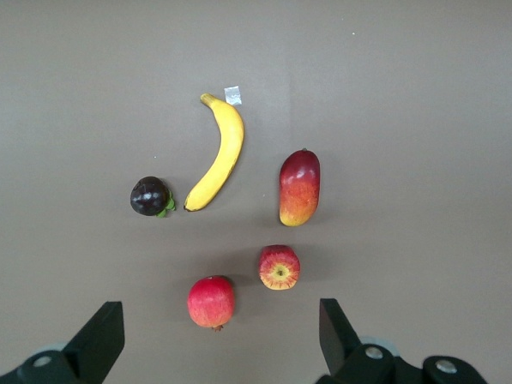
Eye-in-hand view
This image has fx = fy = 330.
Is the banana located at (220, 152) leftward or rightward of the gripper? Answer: left
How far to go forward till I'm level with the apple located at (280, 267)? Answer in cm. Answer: about 33.5 centimeters
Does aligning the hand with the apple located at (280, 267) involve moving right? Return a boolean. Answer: true
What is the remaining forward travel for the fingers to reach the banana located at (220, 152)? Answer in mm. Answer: about 368 millimeters
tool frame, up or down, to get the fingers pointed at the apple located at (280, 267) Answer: down
